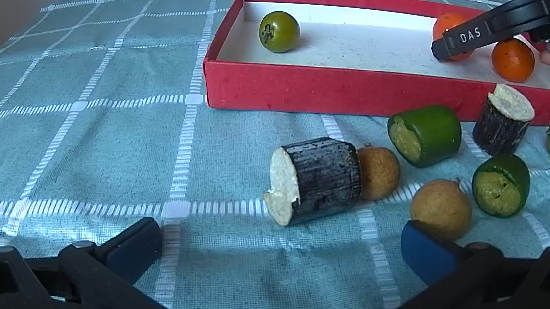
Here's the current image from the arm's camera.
**If an editor dragged the two together until they overlapped, respecting occlusion by depth, which of the green tomato at (280, 32) or the dark sugarcane chunk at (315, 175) would get covered?
A. the dark sugarcane chunk
B. the green tomato**
B.

**Adding atmospheric haze in post, where far objects fade toward gray, which of the dark sugarcane chunk or the green tomato at (280, 32) would keep more of its original color?
A. the dark sugarcane chunk
B. the green tomato**
A.

